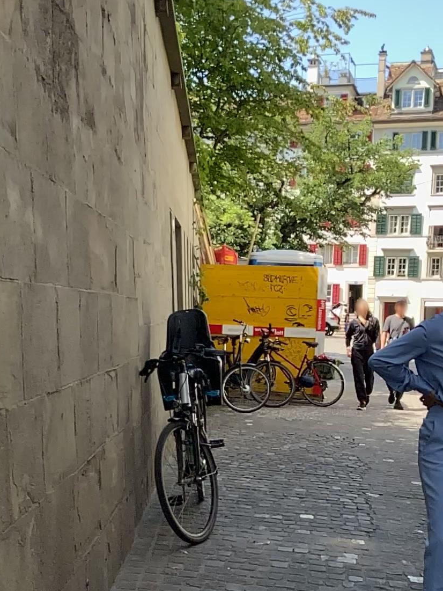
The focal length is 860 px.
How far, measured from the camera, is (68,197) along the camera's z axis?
323cm

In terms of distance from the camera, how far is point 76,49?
347 cm

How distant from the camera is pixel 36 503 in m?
2.65

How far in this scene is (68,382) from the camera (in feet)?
10.2

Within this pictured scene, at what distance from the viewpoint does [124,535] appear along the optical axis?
4481mm

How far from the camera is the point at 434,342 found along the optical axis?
3.38 meters

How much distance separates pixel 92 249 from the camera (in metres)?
3.69
